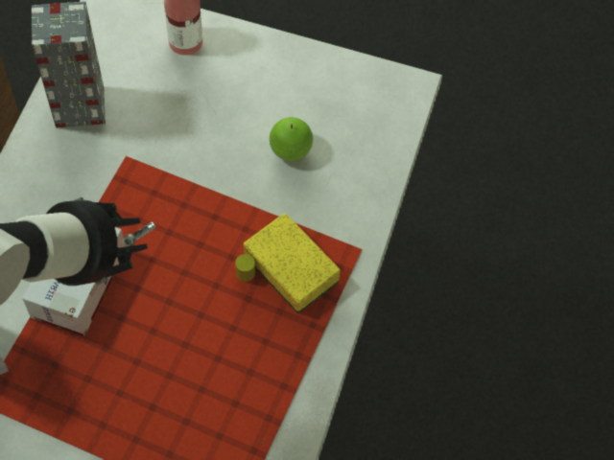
The cylinder located at (245, 267) has a depth from the camera of 1.53 metres.
The depth of the sponge located at (292, 263) is 1.53 metres.
The distance from the sponge located at (292, 263) to the cylinder located at (245, 267) is 0.06 metres.
Relative to the camera, the box located at (68, 63) sits at a depth of 1.53 metres.
The depth of pixel (86, 67) is 1.54 metres.
The z-distance from the camera to pixel (87, 179) is 1.62 metres.
Measured from the camera, pixel (609, 429) is 2.36 metres away.
